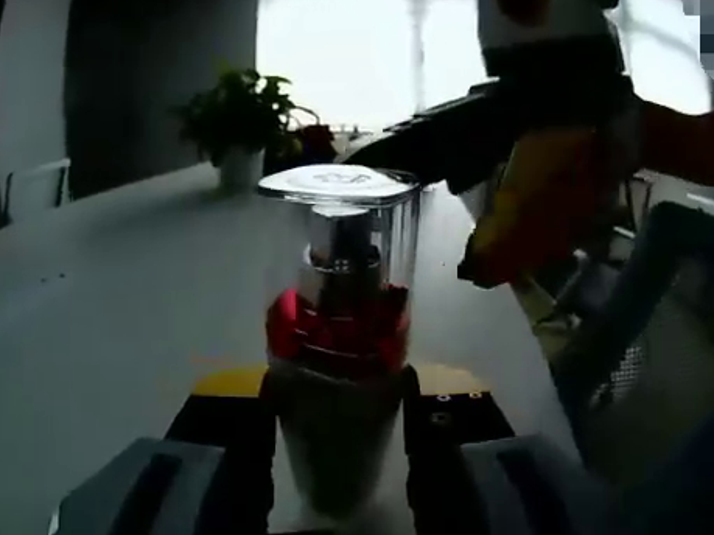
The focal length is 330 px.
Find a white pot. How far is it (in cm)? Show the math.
Pixel: (241, 165)
Edges: (220, 170), (262, 170)
Apparent size = 262 - 220 = 42 px
Real size ≈ 11.5 cm
Distance from the camera = focal length × real size / apparent size = 330 × 11.5 / 42 = 90.4 cm
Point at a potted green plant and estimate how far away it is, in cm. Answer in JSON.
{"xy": [238, 118], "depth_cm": 81.6}
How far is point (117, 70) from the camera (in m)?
2.151
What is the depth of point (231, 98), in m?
0.823
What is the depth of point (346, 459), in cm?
9.0
